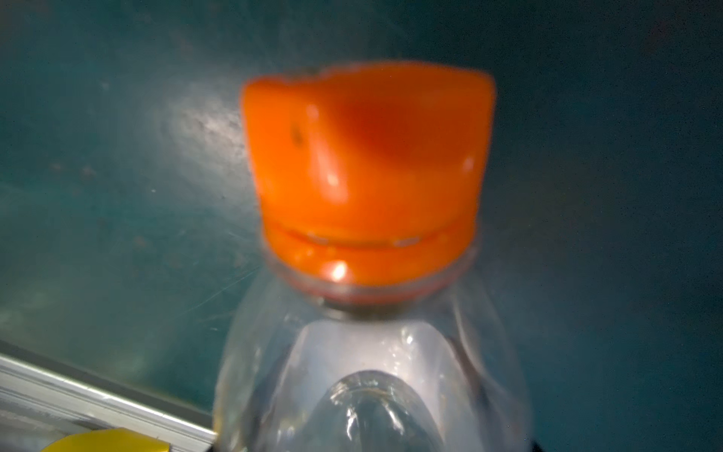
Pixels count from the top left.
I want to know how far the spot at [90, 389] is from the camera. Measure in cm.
17
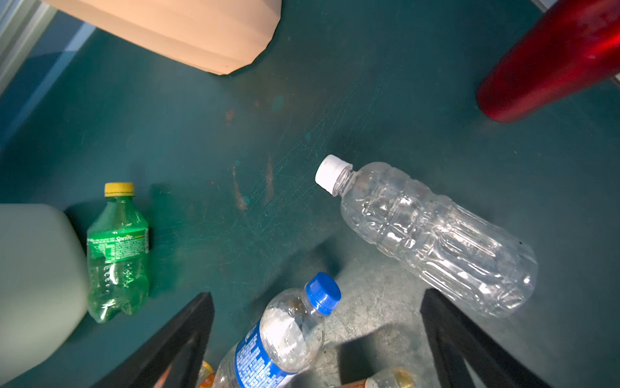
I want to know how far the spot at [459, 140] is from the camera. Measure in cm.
20
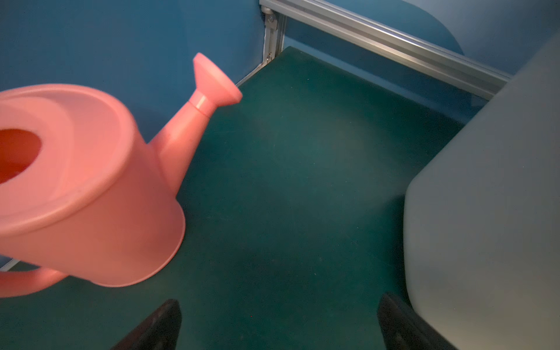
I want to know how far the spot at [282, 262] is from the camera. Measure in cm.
20
